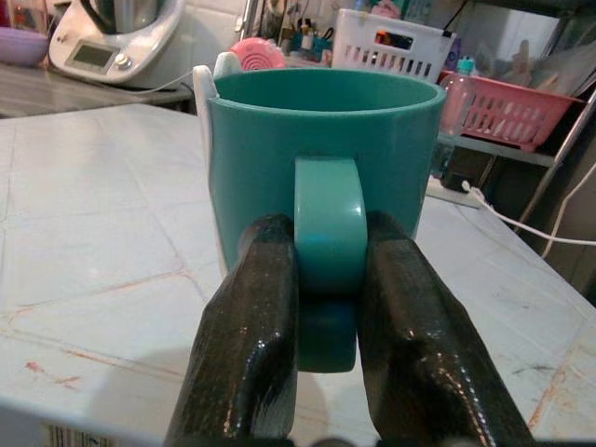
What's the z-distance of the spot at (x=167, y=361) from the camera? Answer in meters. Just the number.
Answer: 0.191
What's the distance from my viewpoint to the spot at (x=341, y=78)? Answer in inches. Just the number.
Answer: 6.5
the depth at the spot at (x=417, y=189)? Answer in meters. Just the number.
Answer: 0.121
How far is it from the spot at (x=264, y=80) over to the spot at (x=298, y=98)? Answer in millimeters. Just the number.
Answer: 18
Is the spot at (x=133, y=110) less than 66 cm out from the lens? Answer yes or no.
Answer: No
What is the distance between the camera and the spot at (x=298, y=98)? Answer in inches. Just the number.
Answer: 6.7
